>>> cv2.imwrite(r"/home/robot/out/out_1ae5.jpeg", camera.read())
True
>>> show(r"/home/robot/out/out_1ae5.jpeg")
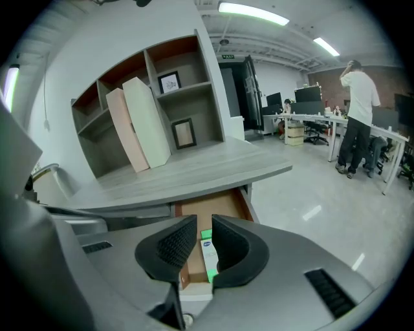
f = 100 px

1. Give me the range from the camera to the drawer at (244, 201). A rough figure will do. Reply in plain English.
Its depth is about 9 in.
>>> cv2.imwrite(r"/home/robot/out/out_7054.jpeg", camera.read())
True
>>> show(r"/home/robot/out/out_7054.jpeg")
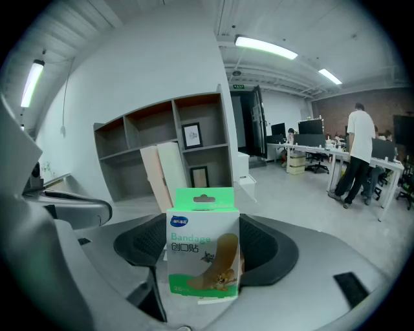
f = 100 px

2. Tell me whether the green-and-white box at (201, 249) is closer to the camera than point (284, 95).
Yes
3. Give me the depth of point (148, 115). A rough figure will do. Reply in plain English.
Point (148, 115) sits about 21 in away.
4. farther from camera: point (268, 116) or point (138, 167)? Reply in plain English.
Point (268, 116) is further away.
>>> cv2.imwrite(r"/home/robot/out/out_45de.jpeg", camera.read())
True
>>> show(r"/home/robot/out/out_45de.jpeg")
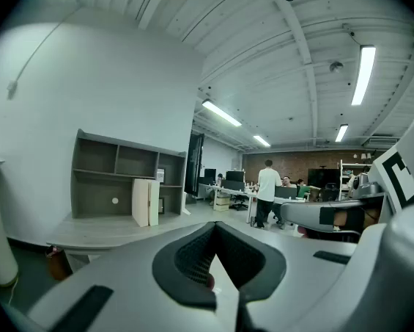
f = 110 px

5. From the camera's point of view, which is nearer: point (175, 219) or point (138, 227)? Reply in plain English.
I'd say point (138, 227).
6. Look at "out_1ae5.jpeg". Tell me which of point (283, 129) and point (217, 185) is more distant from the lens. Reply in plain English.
Point (283, 129) lies farther out.
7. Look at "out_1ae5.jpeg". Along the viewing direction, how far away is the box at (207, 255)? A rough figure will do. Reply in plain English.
Roughly 7 in from the viewpoint.
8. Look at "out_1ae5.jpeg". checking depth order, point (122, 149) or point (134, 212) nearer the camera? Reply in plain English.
It looks like point (134, 212) is nearer.
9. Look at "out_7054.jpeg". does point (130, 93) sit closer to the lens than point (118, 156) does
Yes
